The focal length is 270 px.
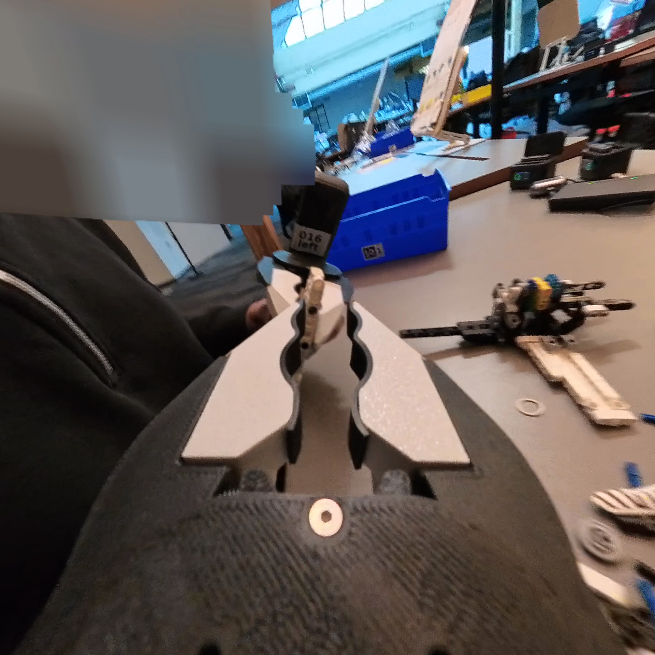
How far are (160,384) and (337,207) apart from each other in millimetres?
227

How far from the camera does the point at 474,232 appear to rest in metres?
0.520

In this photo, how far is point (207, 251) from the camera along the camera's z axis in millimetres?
4554

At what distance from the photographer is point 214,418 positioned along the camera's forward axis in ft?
0.238

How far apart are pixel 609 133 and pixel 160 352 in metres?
3.135

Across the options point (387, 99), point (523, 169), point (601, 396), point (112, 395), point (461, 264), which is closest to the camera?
point (112, 395)

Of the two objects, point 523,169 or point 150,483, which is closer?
point 150,483

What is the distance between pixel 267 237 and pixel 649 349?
1952 millimetres

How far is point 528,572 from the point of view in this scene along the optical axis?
0.143 feet

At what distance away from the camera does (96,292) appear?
0.667ft

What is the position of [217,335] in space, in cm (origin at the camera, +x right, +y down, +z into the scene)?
(-14.0, 1.0, 35.1)

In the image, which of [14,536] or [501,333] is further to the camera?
[501,333]

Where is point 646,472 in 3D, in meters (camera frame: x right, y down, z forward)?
(0.201, 0.091, 0.173)

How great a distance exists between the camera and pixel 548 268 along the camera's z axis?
366 mm

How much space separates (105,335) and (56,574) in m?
0.134

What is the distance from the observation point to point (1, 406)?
0.128 m

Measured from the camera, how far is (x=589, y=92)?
2281 millimetres

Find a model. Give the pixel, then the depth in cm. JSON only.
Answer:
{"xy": [531, 311], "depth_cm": 28.2}
